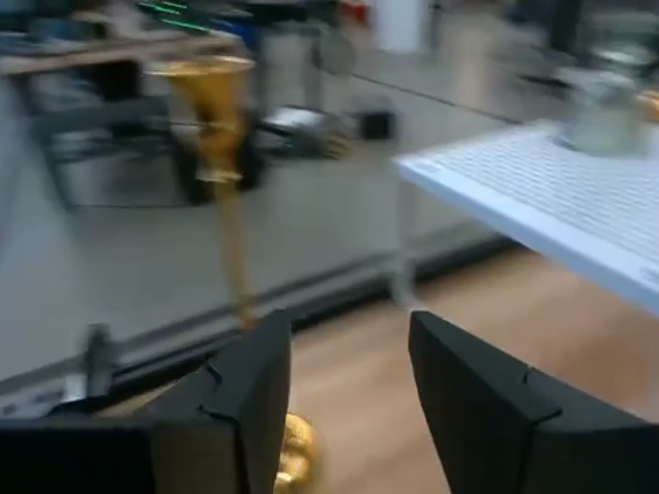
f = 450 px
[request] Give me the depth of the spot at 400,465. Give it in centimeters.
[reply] ~26.0 centimeters
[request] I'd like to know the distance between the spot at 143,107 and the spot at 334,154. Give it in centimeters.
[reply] ~115.7 centimeters
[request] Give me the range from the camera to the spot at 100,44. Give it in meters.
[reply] ~2.189 meters
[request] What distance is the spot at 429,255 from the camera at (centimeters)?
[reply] ~43.2 centimeters
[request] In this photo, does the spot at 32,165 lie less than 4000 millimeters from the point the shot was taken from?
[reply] yep
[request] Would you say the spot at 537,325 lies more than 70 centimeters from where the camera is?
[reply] nope
